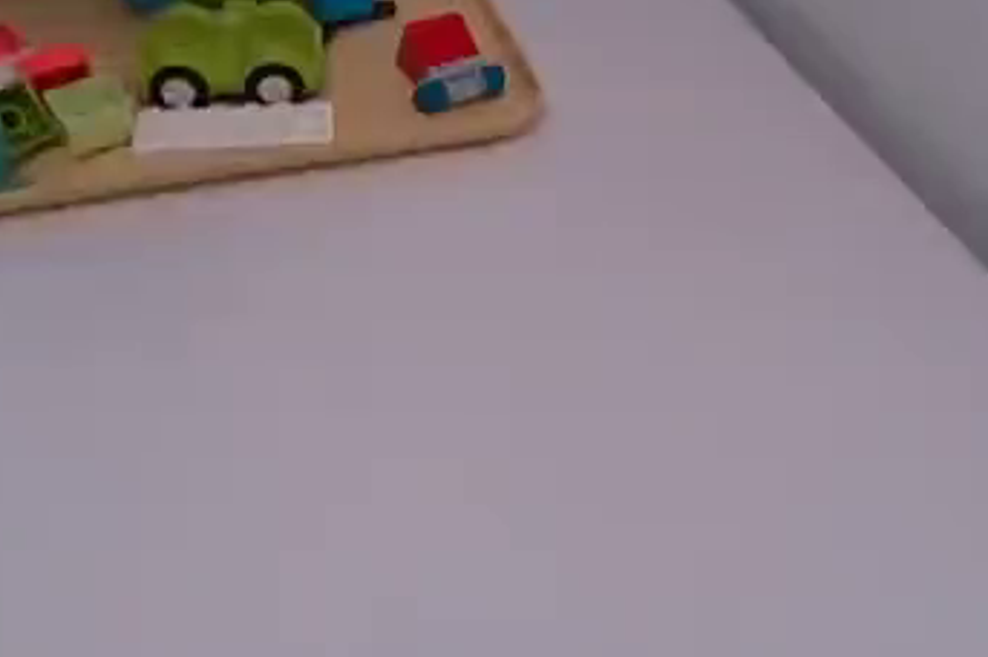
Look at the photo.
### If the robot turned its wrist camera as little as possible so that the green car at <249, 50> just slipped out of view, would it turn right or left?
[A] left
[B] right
B

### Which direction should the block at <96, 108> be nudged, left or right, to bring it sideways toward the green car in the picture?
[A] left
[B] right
B

